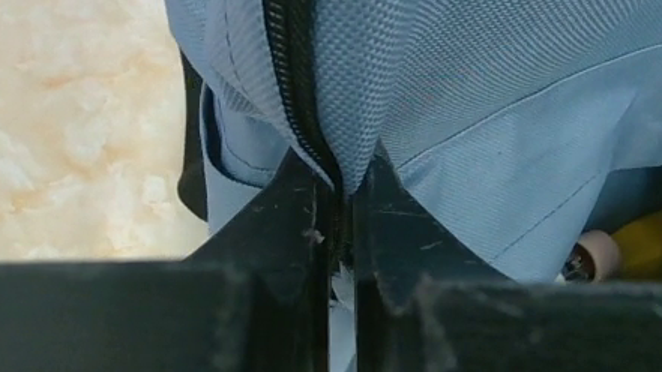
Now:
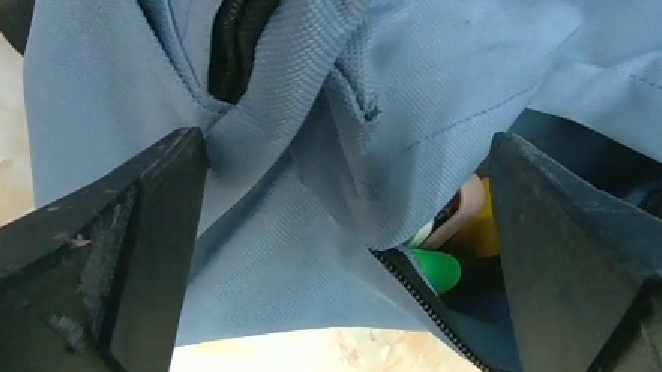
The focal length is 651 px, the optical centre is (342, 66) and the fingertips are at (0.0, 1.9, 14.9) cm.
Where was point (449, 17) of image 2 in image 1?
[480, 157]
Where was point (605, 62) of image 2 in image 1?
out of view
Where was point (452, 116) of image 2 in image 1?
[519, 228]
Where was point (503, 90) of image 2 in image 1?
[568, 186]
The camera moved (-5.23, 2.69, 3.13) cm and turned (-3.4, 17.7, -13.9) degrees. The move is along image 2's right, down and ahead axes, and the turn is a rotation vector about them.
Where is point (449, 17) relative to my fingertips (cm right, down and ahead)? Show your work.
In image 1: (480, 157)
Lens distortion: small
With the camera's turn undone = (480, 157) rotated by (3.4, -17.7, 13.9) degrees = (258, 123)
Parallax in x = 258 - 449 = -191 px
Pixels from centre = 258 - 342 = -84 px
Depth = (focal length * move right - pixels from centre * move ahead) / parallax = (651 * (-5.23) - (-84) * 3.13) / (-191) = (-3404.73 - (-262.92)) / (-191) = -3141.81 / (-191) = 16.4 cm
Right of the camera = (x - centre x) * depth / focal length = (449 - 342) * 16.4 / 651 = 2.7 cm
Down from the camera = (y - centre y) * depth / focal length = (17 - 66) * 16.4 / 651 = -1.2 cm
From the fingertips = (right, down, depth) - fingertips = (2.7, -1.2, 16.4) - (0.0, 1.9, 14.9) = (2.7, -3.1, 1.5) cm
Is that point where the fingertips would close? no
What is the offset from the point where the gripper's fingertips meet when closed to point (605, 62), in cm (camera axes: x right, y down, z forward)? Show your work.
In image 1: out of view, so can't triangulate
Depth by eye ~ 21.2 cm
Right of the camera = (x - centre x) * depth / focal length = (605 - 342) * 21.2 / 651 = 8.6 cm
Down from the camera = (y - centre y) * depth / focal length = (62 - 66) * 21.2 / 651 = -0.1 cm
From the fingertips = (right, down, depth) - fingertips = (8.6, -0.1, 21.2) - (0.0, 1.9, 14.9) = (8.6, -2.0, 6.3) cm
Is that point where the fingertips would close? no
